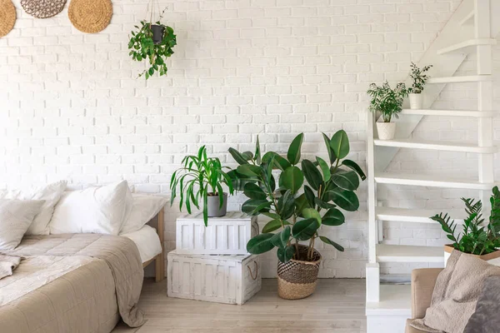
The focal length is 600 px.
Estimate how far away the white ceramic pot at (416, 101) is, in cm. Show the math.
Opposite edges: (415, 93), (415, 109)
Physical span: about 12.4 cm
Span in the image = 109 - 93 = 16 px
Distance = focal length * physical span / span in the image = 600 * 12.4 / 16 = 465.0 cm
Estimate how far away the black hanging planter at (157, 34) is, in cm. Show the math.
Opposite edges: (157, 24), (157, 44)
Physical span: about 16.6 cm
Span in the image = 44 - 24 = 20 px
Distance = focal length * physical span / span in the image = 600 * 16.6 / 20 = 498.0 cm
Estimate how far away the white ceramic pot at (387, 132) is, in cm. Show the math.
Opposite edges: (376, 129), (395, 129)
Physical span: about 14.4 cm
Span in the image = 395 - 376 = 19 px
Distance = focal length * physical span / span in the image = 600 * 14.4 / 19 = 454.7 cm
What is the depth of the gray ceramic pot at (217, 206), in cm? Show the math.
Opposite edges: (217, 194), (217, 217)
Physical span: about 17.6 cm
Span in the image = 217 - 194 = 23 px
Distance = focal length * physical span / span in the image = 600 * 17.6 / 23 = 459.1 cm
